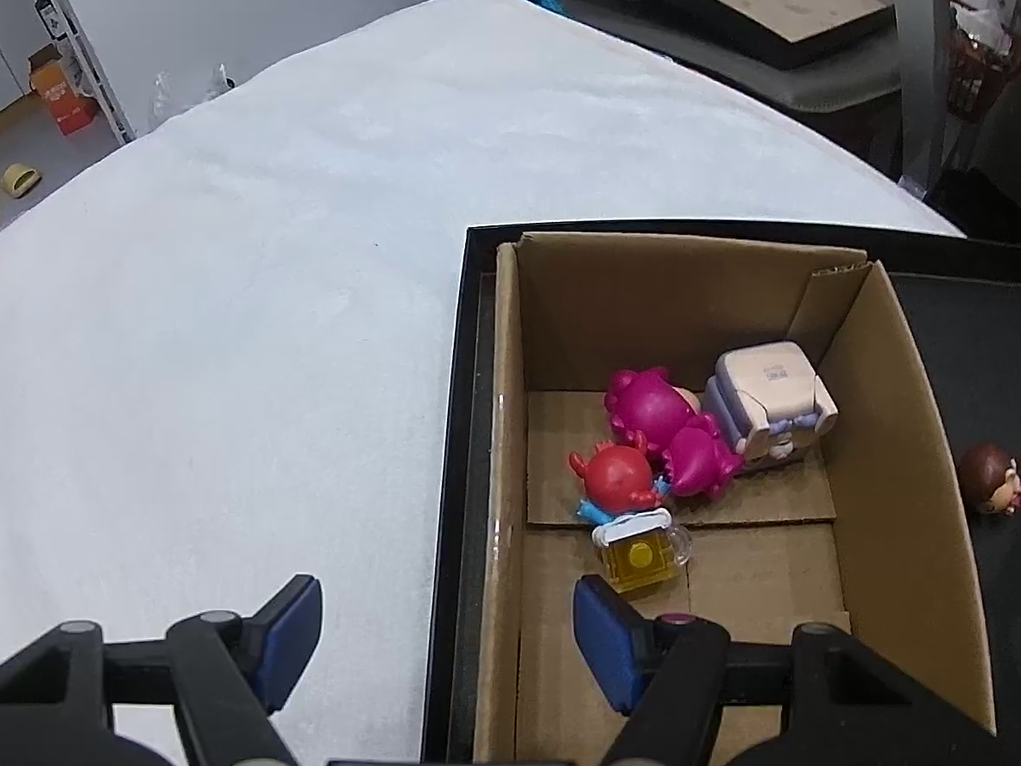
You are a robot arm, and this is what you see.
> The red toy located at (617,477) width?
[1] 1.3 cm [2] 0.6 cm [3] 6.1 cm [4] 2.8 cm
4
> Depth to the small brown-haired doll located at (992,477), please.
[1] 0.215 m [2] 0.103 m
1
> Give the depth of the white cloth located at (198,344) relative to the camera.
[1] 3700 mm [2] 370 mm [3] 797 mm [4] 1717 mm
2
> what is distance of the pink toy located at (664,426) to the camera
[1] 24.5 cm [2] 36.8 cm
1
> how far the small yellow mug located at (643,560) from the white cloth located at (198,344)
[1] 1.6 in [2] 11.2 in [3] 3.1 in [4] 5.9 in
2
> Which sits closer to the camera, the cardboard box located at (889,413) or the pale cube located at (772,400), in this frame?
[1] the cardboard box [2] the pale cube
1
